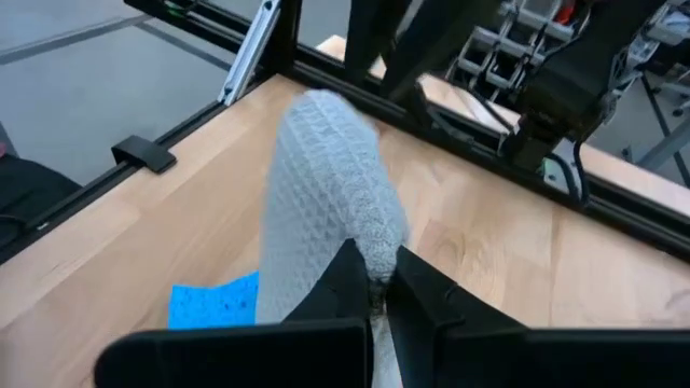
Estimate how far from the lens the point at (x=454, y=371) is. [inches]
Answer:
2.1
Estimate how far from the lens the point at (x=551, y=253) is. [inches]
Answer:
15.3
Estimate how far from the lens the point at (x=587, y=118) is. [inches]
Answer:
14.7
